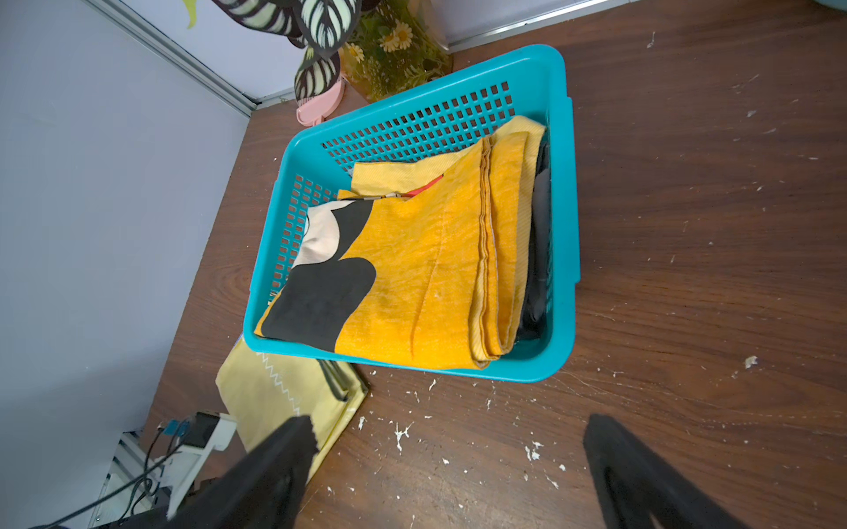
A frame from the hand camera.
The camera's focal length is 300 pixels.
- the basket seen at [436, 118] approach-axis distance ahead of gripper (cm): 29
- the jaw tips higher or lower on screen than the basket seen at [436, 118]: lower
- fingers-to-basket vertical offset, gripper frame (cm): up: 8
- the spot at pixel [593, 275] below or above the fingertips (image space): above
